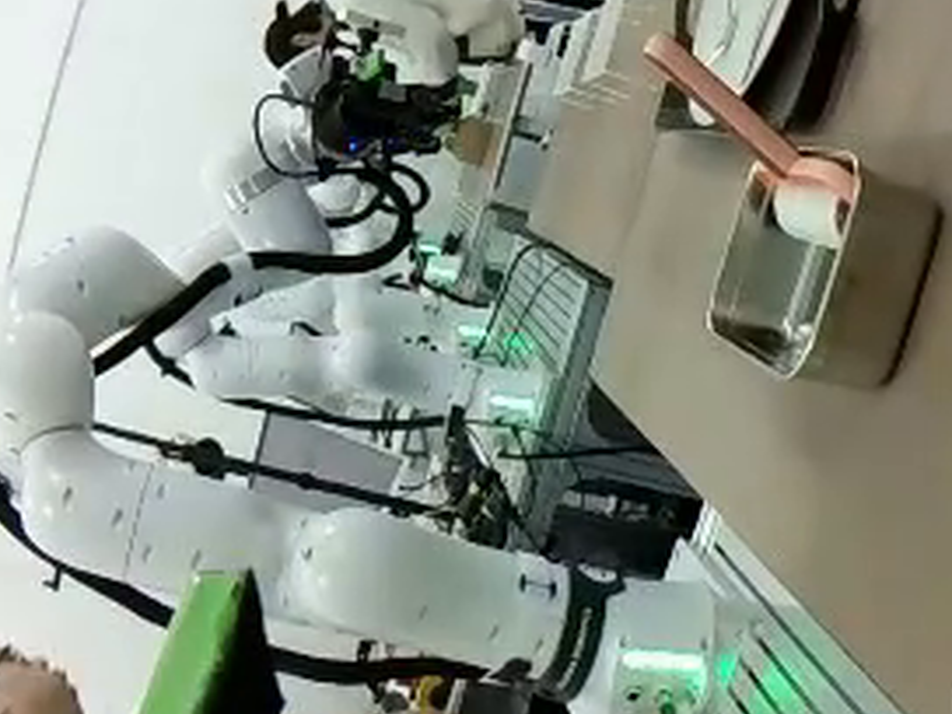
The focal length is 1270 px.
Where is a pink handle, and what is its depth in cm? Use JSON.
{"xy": [663, 50], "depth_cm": 70.5}
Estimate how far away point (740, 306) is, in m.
0.82
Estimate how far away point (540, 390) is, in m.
2.32
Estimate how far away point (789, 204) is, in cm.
75.7
